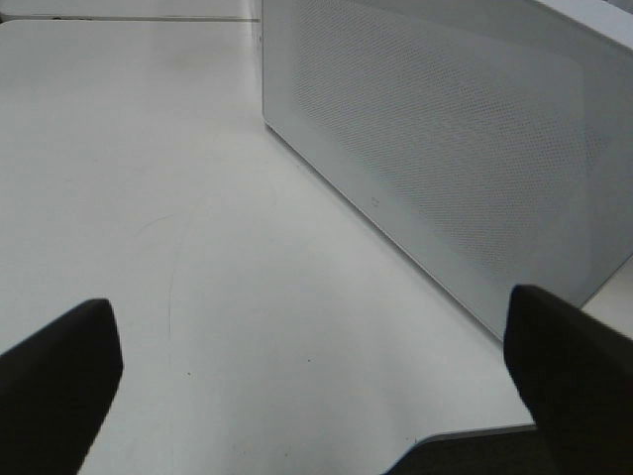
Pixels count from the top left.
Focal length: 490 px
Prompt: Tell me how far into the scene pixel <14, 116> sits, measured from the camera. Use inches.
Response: It's about 20.6 inches away.

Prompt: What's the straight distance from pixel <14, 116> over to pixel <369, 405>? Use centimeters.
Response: I get 46.8 centimeters.

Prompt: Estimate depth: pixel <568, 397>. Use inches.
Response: 3.9 inches.

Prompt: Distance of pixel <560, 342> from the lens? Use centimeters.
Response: 10.0 centimeters, roughly.

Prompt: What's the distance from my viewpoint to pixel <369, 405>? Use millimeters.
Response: 370 millimeters.

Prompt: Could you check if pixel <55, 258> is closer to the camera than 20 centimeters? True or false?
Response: false

